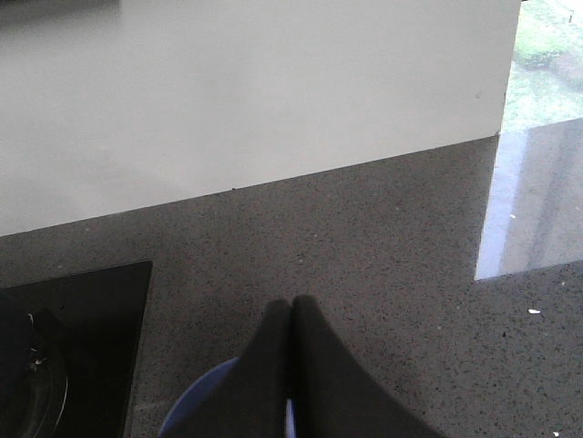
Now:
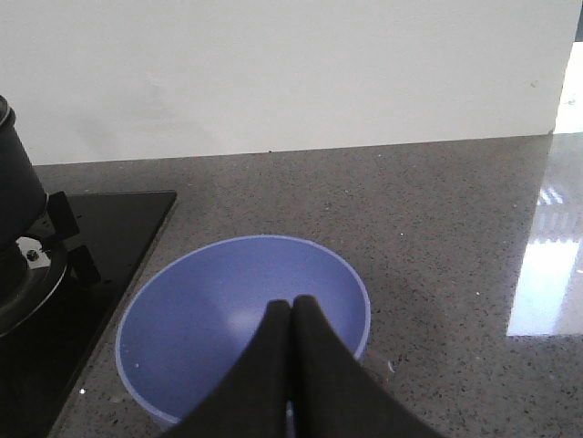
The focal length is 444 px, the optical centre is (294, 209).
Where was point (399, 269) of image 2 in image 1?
[376, 330]
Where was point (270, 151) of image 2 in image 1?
[233, 189]
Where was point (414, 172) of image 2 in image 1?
[375, 201]
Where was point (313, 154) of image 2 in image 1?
[277, 188]
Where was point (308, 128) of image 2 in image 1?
[267, 163]
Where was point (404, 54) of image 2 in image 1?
[352, 89]
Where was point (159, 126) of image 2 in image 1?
[117, 185]
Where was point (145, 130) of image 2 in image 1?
[103, 191]
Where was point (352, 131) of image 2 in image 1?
[310, 160]
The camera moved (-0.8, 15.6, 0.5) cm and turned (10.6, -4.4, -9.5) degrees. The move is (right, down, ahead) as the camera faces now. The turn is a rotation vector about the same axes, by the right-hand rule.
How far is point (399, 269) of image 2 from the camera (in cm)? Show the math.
Match in image 1: (376, 330)
Lens distortion: small
Corrected for the turn = (376, 330) rotated by (-10.6, 4.4, 9.5) degrees = (389, 443)
Parallax in y = 443 − 269 = 174 px
Pixels from centre = 443 − 209 = 234 px
Depth = (focal length × move down − pixels from centre × move ahead) / parallax = (444 × 15.6 − 234 × 0.5) / 174 = (6926.4 − 117) / 174 = 6809.4 / 174 = 39.1 cm
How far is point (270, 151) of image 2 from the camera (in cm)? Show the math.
Match in image 1: (233, 189)
Lens distortion: small
Corrected for the turn = (233, 189) rotated by (-10.6, 4.4, 9.5) degrees = (264, 264)
Parallax in y = 264 − 151 = 113 px
Pixels from centre = 264 − 209 = 55 px
Depth = (focal length × move down − pixels from centre × move ahead) / parallax = (444 × 15.6 − 55 × 0.5) / 113 = (6926.4 − 27.5) / 113 = 6898.9 / 113 = 61.1 cm
